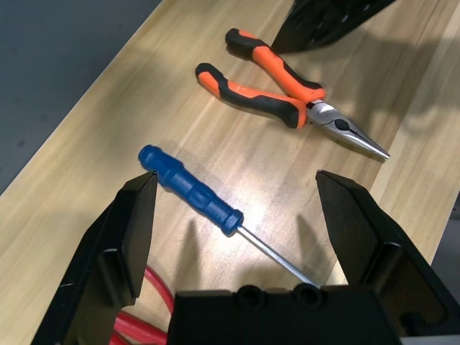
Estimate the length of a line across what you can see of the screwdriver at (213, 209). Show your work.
True size: about 13.5 cm
Edges: (141, 149), (291, 273)
Size in pixels = sqrt((291 - 141)^2 + (273 - 149)^2) = 195 px
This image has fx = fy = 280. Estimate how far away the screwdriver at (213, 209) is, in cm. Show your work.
Depth = focal length * true size / size in pixels = 280 * 13.5 / 195 = 19.4 cm
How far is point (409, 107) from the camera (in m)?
0.218
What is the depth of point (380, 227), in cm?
8.3
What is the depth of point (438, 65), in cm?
22.9
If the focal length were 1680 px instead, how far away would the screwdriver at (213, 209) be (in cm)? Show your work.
Depth = focal length * true size / size in pixels = 1680 * 13.5 / 195 = 116.3 cm
